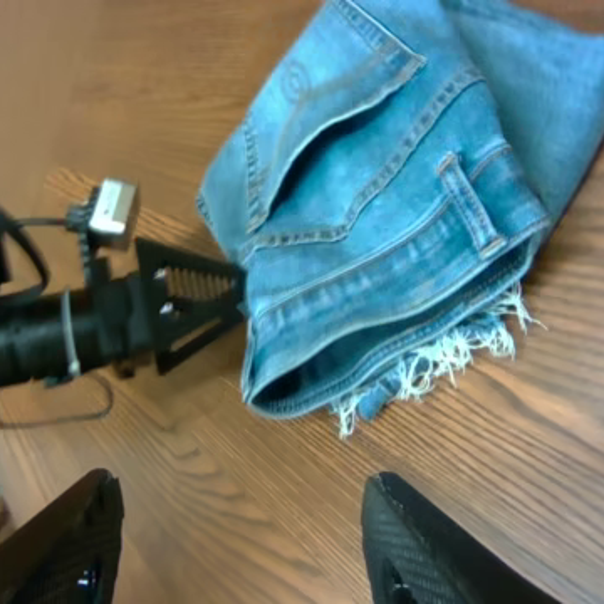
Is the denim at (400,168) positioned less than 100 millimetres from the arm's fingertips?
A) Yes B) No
B)
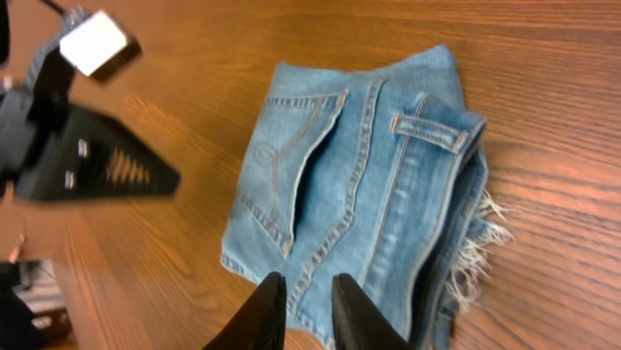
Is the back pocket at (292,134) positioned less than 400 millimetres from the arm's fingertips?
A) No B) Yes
B)
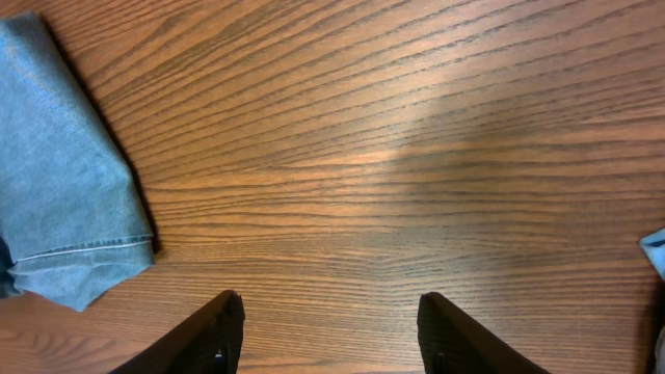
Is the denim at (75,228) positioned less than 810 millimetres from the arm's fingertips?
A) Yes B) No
A)
